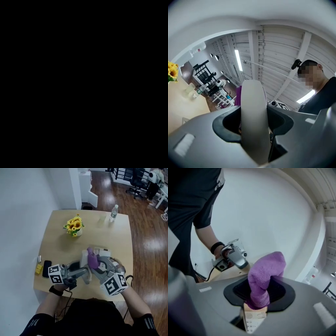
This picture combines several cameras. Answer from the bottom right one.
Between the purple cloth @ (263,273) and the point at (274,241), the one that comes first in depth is the purple cloth @ (263,273).
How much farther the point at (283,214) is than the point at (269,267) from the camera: 44.2 centimeters.
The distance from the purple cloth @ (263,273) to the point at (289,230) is 87.7 centimeters.
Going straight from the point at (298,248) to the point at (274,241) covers 60.8 centimeters.
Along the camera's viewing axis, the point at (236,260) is 11.5 centimeters out.
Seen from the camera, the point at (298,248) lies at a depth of 73.8 centimeters.
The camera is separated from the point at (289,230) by 61.3 centimeters.
